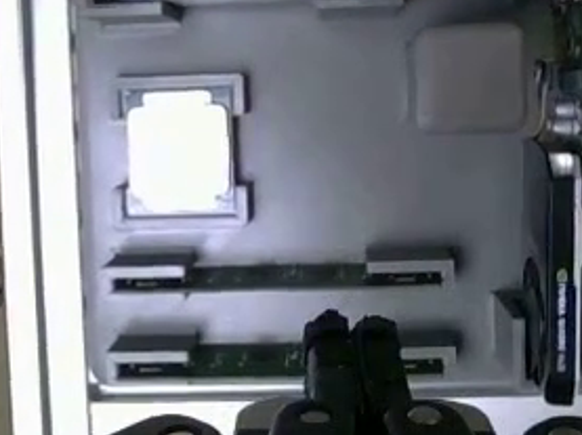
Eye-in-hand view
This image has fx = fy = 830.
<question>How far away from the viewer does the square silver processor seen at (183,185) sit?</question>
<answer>35 centimetres</answer>
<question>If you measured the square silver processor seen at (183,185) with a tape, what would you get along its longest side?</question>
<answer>6 centimetres</answer>
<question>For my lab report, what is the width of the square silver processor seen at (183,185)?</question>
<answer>4 centimetres</answer>
